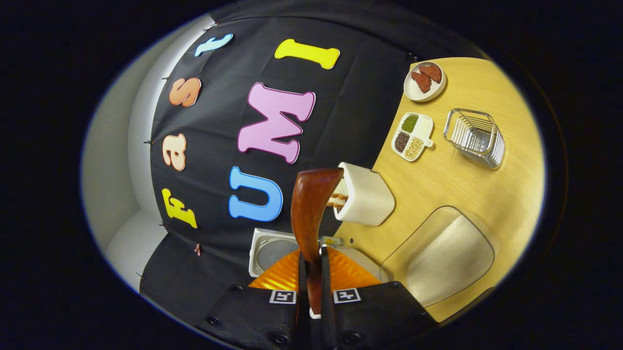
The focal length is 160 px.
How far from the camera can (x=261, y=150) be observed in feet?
2.287

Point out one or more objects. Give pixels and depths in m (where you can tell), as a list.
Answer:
- wire rack [474, 136]
- light wooden table [453, 184]
- white chopstick holder [365, 194]: 0.401 m
- spoon [311, 214]: 0.097 m

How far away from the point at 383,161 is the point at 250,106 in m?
0.640

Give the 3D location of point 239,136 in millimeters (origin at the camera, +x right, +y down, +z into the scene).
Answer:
(-338, -227, 663)

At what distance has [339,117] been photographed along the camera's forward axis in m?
0.640

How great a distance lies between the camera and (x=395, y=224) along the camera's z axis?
0.413 m

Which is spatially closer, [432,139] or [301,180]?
[301,180]

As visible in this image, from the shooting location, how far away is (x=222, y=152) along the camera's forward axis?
68.7 cm

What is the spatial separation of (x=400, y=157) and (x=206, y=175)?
90.7 centimetres

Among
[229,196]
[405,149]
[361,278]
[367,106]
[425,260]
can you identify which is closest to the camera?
[361,278]

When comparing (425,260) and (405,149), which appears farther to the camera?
(405,149)

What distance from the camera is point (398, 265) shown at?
1.043ft

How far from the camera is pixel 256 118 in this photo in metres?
0.638

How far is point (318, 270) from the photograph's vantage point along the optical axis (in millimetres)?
107

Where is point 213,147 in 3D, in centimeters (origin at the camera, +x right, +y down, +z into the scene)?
(-49.7, -18.3, 67.5)

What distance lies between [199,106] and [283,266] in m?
0.916

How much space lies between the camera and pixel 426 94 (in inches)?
13.13

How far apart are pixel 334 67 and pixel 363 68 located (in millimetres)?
143
